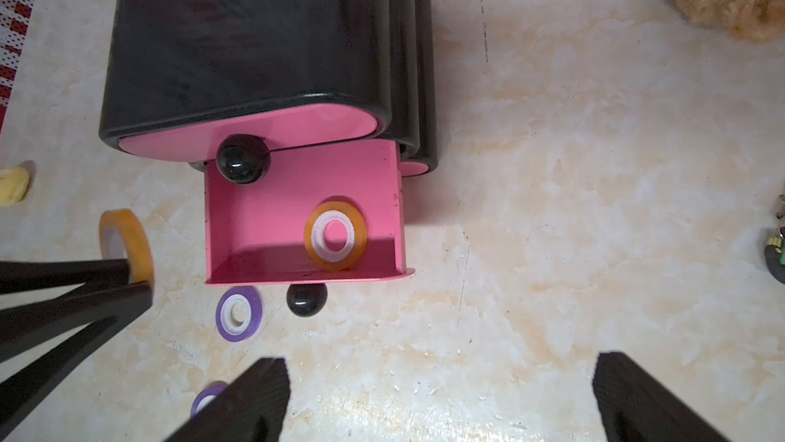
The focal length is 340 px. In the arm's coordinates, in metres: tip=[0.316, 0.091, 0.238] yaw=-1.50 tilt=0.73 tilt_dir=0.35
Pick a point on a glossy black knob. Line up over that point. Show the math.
Glossy black knob: at (242, 161)
Where the gripper would land: (497, 309)
Gap right in the picture ≈ -0.144 m
Gap up in the picture ≈ 0.092 m
Picture right, in the arm's axes = (cos(yaw), sin(yaw)) = (cos(-1.50), sin(-1.50)) = (0.071, -0.997)
Picture up, in the arm's axes = (-sin(yaw), cos(yaw)) = (0.997, 0.071)
Move = gap right × picture right + gap up × picture up = -0.144 × (0.071, -0.997) + 0.092 × (0.997, 0.071) = (0.082, 0.150) m
Goal = tip + move = (0.316, 0.091) + (0.082, 0.150) = (0.398, 0.241) m
Distance to move = √(0.082² + 0.150²) = 0.171 m
Lined up to begin with (within 0.02 m)? 0.171 ≥ 0.02, so no
